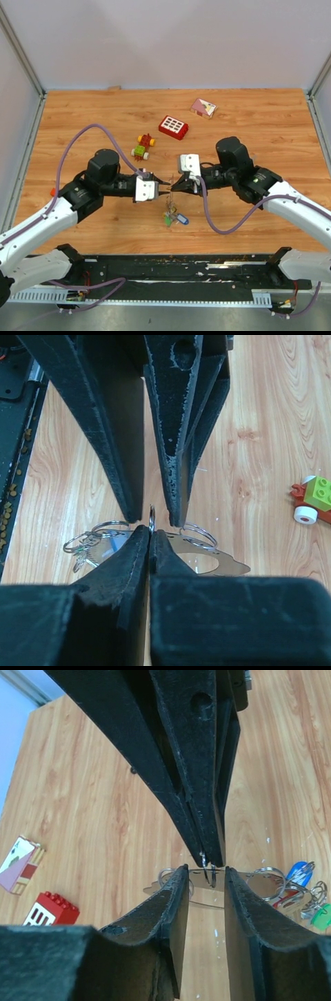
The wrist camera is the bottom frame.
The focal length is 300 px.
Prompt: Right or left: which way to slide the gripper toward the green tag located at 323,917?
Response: The green tag located at 323,917? right.

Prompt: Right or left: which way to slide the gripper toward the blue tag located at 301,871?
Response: The blue tag located at 301,871? right.

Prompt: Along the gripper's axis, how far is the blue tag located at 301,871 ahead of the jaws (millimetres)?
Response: About 96 mm, forward only.

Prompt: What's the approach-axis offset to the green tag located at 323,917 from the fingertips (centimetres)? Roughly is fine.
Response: Around 5 cm to go.

